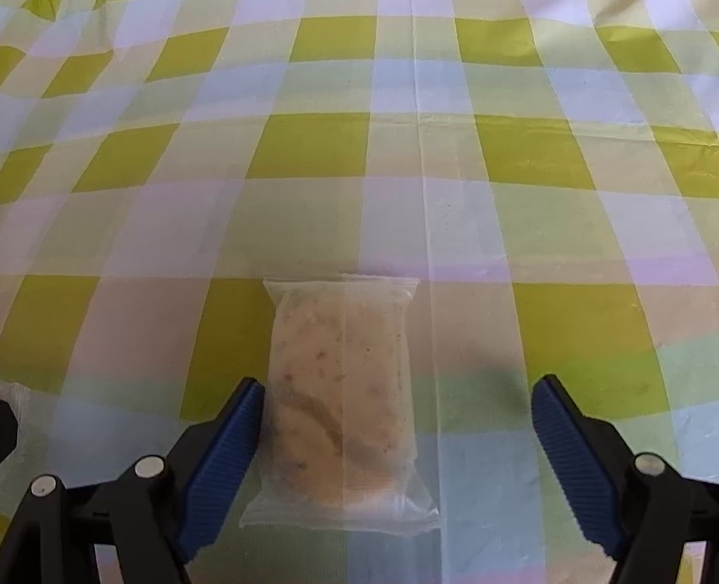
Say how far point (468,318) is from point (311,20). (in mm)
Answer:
243 millimeters
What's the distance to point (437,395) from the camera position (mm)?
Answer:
122 millimeters
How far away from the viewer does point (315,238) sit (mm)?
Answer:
159 millimeters
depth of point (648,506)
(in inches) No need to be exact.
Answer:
2 inches
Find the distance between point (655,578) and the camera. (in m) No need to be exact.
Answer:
0.04 meters
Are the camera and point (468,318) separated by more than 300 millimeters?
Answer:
no
